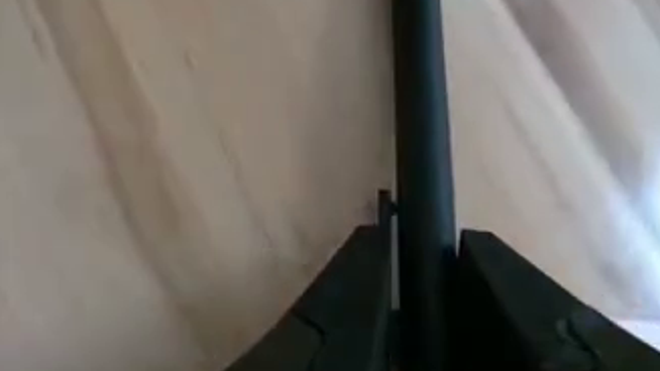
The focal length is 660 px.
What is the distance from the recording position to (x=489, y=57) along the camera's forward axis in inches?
5.69

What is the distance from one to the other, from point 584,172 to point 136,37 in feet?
0.318

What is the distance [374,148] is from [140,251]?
0.154 ft

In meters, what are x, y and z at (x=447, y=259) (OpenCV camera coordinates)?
(0.020, 0.012, 0.111)

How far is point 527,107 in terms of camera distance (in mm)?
143

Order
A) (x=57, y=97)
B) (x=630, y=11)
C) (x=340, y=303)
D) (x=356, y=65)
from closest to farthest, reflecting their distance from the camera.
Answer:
1. (x=340, y=303)
2. (x=57, y=97)
3. (x=356, y=65)
4. (x=630, y=11)

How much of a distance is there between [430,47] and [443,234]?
39 mm

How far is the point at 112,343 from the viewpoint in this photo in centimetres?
9.8

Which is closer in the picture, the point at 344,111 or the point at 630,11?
the point at 344,111

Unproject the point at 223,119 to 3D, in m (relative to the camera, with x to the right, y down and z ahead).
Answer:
(-0.019, -0.012, 0.116)

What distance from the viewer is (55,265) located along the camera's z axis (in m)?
0.099

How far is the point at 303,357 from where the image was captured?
65 millimetres

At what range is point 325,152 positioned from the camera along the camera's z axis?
12.1 cm

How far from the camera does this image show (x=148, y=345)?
0.099m

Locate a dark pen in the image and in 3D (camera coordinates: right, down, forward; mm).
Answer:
(418, 154), at (16, -6, 118)

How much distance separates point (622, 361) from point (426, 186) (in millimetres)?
56

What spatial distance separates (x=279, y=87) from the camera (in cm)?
12.3

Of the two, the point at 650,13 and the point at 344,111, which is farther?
the point at 650,13
